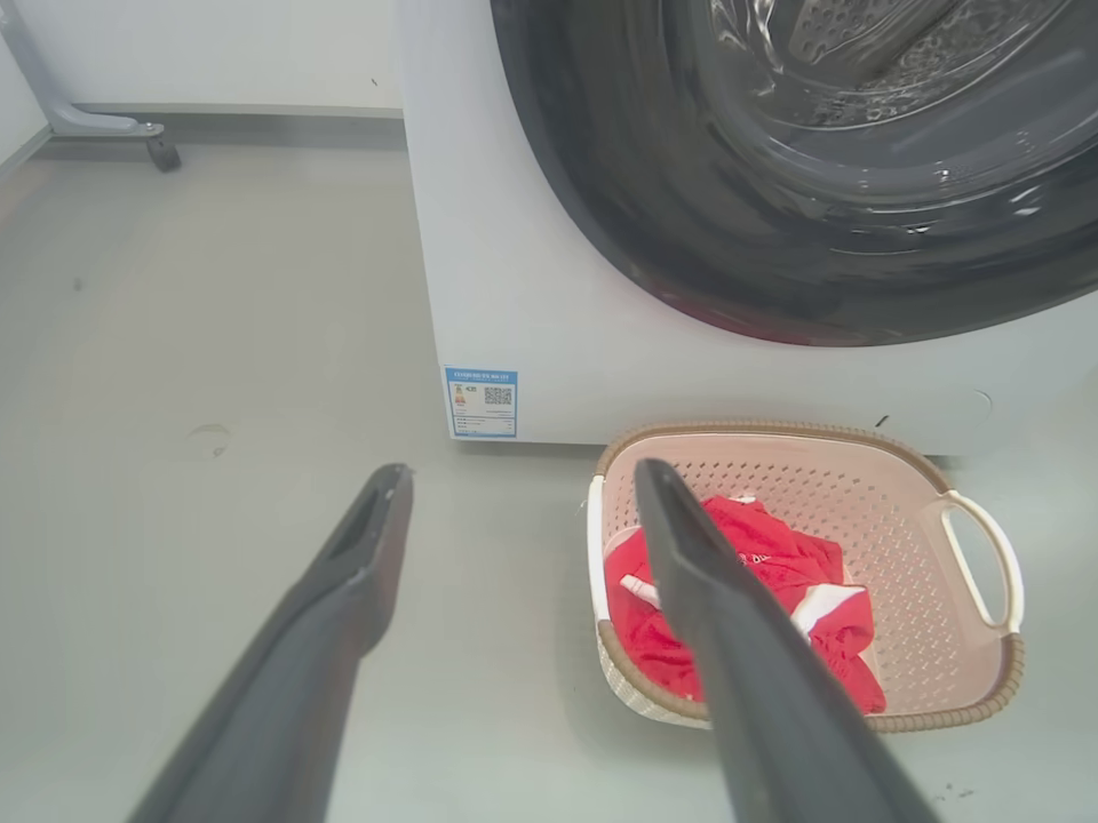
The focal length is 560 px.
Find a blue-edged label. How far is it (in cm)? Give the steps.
Pixel: (480, 390)
Opposite edges: (450, 402), (516, 404)
Size in the image = sqrt((516 - 450)^2 + (404 - 402)^2) = 66 px
Physical size ≈ 6.7 cm
Depth = focal length * physical size / size in the image = 560 * 6.7 / 66 = 56.8 cm
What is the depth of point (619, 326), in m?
0.468
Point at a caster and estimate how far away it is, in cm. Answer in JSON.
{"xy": [160, 150], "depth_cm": 102.2}
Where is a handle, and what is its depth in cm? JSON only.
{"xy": [959, 498], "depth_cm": 43.7}
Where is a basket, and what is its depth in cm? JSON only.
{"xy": [841, 481], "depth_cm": 52.2}
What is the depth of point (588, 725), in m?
0.483
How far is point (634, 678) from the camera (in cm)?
35.4
